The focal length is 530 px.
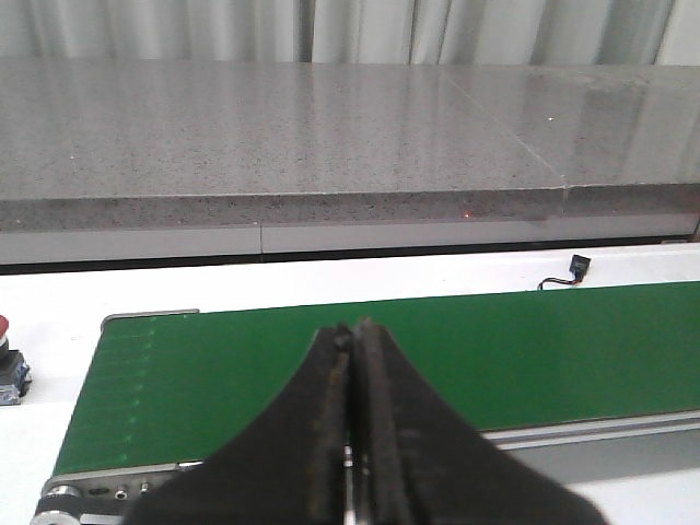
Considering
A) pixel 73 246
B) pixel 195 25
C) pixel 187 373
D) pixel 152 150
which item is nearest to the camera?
pixel 187 373

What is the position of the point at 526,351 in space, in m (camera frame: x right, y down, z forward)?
(0.143, 0.092, 0.439)

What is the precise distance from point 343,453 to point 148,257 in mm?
607

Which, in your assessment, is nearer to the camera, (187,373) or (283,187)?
(187,373)

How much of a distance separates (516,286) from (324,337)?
56.5cm

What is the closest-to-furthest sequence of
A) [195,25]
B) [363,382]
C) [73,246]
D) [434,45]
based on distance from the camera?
[363,382]
[73,246]
[195,25]
[434,45]

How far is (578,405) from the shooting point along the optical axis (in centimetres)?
39.3

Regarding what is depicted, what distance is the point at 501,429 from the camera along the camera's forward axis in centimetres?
37.3

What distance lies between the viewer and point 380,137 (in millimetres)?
775

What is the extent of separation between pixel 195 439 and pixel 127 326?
0.136 metres

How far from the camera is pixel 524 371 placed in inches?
16.57

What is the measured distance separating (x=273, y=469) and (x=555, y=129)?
860 mm

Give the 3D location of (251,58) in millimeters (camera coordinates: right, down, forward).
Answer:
(-211, -379, 1135)

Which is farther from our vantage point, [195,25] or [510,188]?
[195,25]

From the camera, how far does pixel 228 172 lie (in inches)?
25.56

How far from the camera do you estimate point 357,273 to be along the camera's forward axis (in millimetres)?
644

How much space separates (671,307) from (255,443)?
1.728 feet

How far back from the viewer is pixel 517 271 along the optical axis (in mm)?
663

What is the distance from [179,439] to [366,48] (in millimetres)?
970

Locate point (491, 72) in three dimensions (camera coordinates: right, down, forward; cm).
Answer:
(29.7, -35.0, 114.0)

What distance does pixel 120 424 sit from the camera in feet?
1.193

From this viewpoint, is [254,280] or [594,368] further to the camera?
[254,280]

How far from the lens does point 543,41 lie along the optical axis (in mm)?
1229
